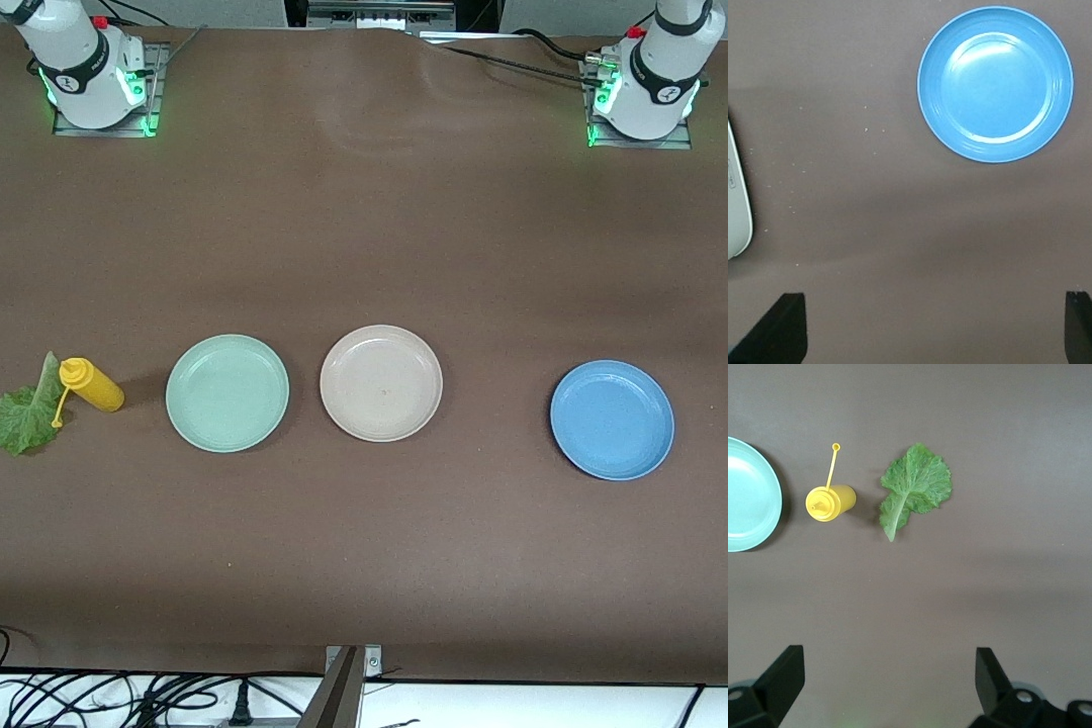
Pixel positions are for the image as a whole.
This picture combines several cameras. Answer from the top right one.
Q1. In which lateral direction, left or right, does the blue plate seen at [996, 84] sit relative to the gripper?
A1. Right.

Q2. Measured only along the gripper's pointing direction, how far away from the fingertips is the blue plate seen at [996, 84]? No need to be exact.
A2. Around 42 centimeters.

